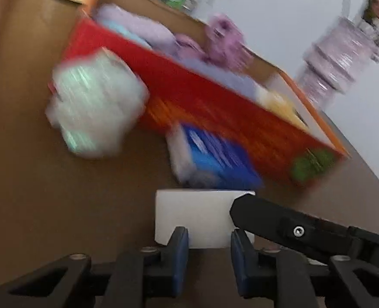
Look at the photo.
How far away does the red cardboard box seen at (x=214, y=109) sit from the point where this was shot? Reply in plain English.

The red cardboard box seen at (x=214, y=109) sits about 283 mm away.

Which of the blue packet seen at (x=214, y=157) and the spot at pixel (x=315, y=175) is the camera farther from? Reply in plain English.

That would be the spot at pixel (x=315, y=175).

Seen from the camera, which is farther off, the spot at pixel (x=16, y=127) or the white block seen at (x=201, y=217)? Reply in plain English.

My answer is the spot at pixel (x=16, y=127).

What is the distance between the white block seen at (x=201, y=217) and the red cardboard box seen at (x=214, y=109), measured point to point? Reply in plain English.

~139 mm

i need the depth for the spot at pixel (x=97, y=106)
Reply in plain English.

Its depth is about 196 mm.

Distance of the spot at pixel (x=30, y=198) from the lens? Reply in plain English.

I'd estimate 168 mm.

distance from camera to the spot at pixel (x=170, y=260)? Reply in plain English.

102 mm, roughly.

